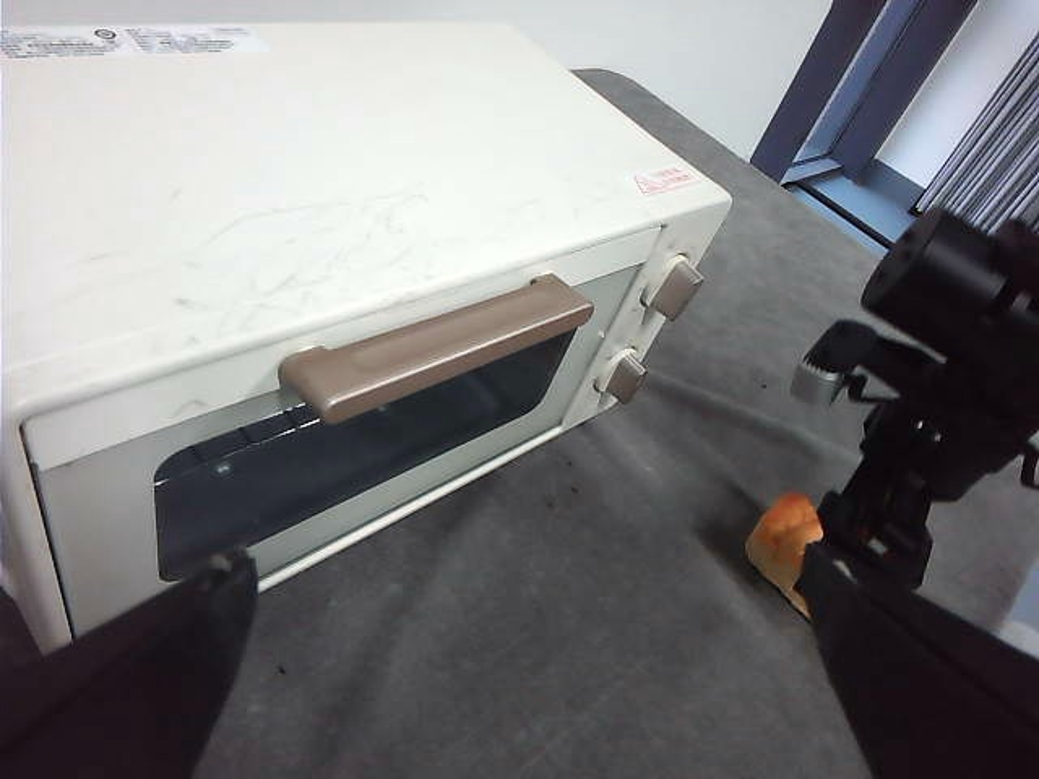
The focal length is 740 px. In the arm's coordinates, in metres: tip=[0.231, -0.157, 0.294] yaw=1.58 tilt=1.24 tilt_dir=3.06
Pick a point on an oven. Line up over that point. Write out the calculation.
Oven: at (327, 213)
Spot straight below the gripper: (464, 745)
Offset right in the image ≈ -0.070 m
Offset up in the image ≈ 0.189 m
Image right, in the arm's axes = (cos(yaw), sin(yaw)) = (cos(1.58), sin(1.58)) = (-0.009, 1.000)
Image up, in the arm's axes = (-sin(yaw), cos(yaw)) = (-1.000, -0.009)
Move = offset right × image right + offset up × image up = -0.070 × (-0.009, 1.000) + 0.189 × (-1.000, -0.009) = (-0.188, -0.072) m
Target = tip + move = (0.231, -0.157) + (-0.188, -0.072) = (0.043, -0.229) m
Distance to move = √((-0.188)² + (-0.072)²) = 0.201 m
Already lined up (within 0.02 m)? 0.201 ≥ 0.02, so no
